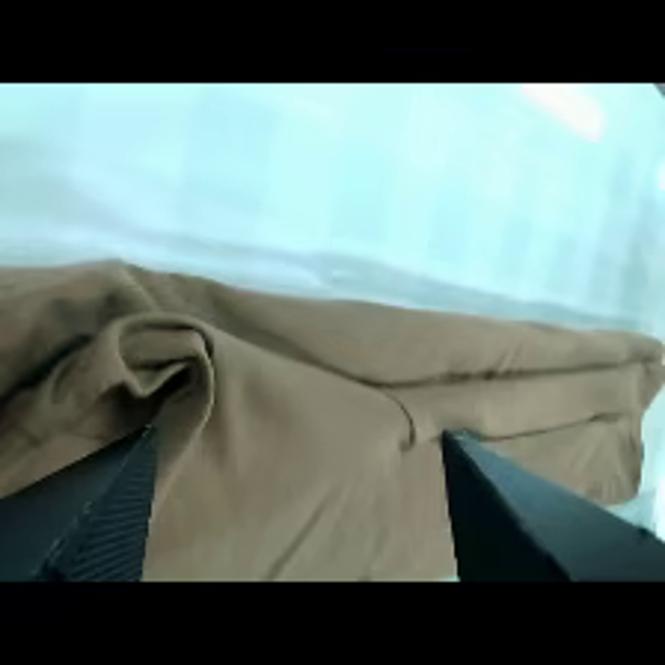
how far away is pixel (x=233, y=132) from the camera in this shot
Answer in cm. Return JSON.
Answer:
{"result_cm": 25.2}
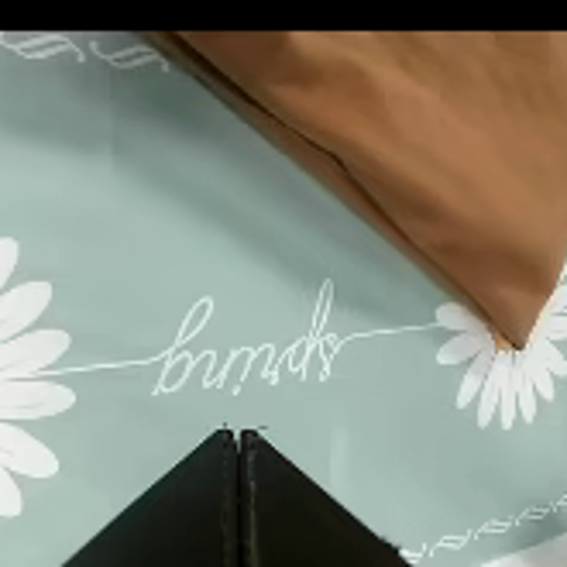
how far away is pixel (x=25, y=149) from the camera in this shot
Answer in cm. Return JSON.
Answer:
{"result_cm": 28.4}
